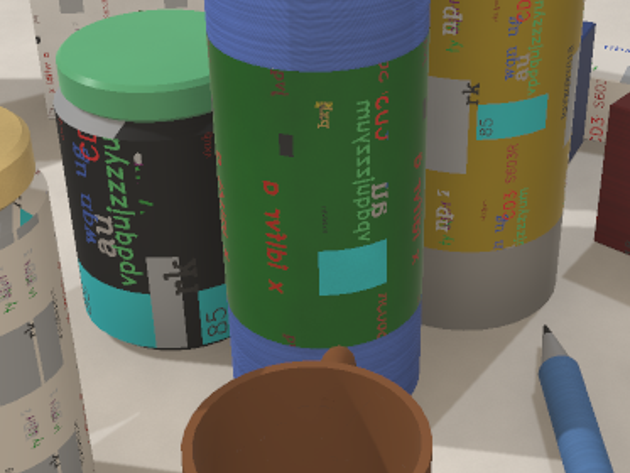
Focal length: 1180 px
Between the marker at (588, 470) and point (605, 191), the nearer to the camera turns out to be the marker at (588, 470).
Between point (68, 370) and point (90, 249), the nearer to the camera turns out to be point (68, 370).
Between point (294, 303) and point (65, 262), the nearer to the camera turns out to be point (294, 303).
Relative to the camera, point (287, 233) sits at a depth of 16.0in.
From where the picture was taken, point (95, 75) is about 17.3in away.
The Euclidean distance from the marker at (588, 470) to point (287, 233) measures 5.2in.
